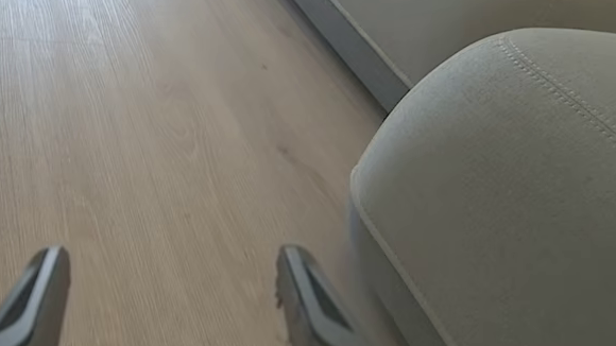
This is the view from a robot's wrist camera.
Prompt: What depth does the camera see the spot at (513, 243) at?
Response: 47.3 cm

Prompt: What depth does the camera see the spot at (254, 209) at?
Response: 70.1 cm

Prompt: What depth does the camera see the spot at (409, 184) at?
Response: 55.7 cm

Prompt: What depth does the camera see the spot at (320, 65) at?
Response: 105.7 cm

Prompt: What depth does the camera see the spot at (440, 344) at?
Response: 53.2 cm

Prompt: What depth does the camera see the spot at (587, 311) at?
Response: 42.8 cm

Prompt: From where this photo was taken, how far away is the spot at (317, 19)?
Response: 109.5 cm

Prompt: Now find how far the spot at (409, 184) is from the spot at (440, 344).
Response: 15.8 cm

